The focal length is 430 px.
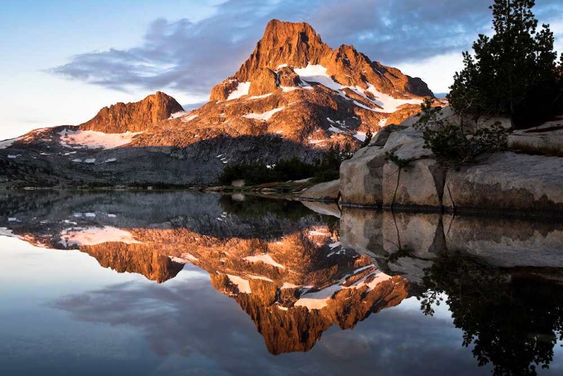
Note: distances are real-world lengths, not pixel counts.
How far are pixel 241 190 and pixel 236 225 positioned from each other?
160 feet

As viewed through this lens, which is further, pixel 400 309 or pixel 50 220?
pixel 50 220

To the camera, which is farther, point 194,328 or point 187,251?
point 187,251

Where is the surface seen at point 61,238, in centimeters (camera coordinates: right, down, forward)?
(-614, 142, 1188)

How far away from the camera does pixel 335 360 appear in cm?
379

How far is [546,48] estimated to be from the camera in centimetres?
2225

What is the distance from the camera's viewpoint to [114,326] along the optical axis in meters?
4.54

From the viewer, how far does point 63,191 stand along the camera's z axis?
77.6 m

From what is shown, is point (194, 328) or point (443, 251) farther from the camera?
point (443, 251)

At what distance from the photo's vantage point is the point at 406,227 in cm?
1433

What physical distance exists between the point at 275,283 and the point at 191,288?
1403 mm

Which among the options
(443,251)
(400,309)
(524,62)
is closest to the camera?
(400,309)

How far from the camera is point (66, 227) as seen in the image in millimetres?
14953

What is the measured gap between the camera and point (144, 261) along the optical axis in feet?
27.6

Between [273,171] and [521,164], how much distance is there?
53.1 metres

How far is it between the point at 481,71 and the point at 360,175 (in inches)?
347

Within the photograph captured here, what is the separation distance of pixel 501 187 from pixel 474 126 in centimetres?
475

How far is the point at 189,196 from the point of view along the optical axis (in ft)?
173

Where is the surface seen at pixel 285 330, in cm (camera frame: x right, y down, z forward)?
(5, 155, 461)

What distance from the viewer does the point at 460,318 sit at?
4797 mm

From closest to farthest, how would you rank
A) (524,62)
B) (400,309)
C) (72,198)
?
(400,309) < (524,62) < (72,198)

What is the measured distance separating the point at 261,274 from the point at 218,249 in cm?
325

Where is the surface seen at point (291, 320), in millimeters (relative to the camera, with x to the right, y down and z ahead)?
(116, 1560, 5008)
